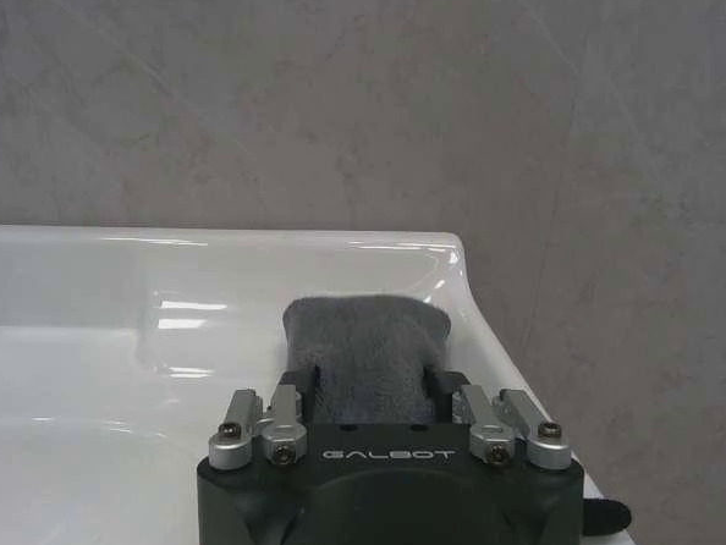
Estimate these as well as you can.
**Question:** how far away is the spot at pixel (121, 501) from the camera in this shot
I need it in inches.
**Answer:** Close to 8.7 inches.

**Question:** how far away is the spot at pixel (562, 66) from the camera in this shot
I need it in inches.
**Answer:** Close to 13.1 inches.

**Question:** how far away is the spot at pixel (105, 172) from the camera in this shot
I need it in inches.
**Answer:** Close to 12.8 inches.

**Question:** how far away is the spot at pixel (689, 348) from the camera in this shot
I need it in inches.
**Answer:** Close to 17.0 inches.

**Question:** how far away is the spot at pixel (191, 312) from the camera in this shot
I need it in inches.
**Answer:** Close to 12.5 inches.

